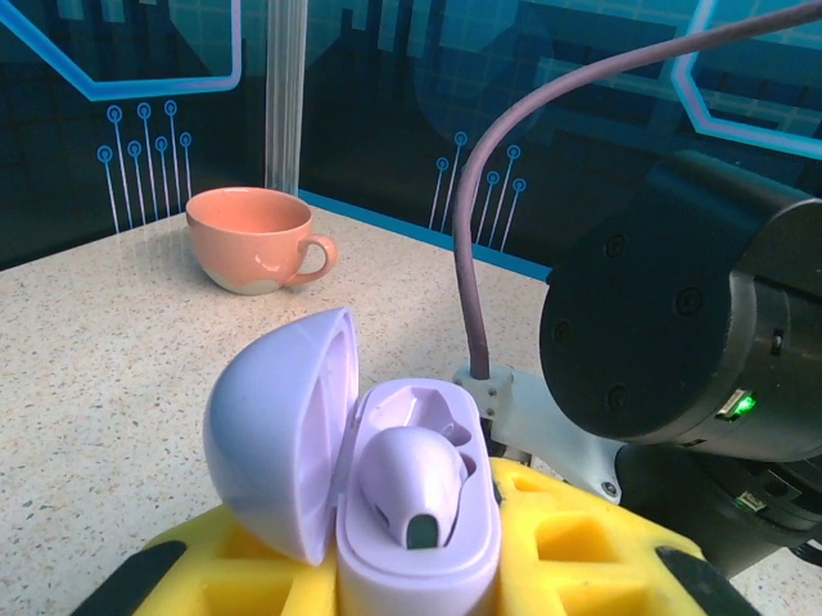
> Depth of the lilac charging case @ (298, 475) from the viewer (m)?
Approximately 0.057 meters.
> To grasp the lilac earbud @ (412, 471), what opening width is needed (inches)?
Approximately 0.5 inches.
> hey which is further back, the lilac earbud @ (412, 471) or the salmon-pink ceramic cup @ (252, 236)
The salmon-pink ceramic cup.
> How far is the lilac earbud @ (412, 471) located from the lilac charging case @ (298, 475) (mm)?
Approximately 13 millimeters.
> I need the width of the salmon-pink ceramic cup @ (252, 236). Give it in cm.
Approximately 10.7 centimeters.
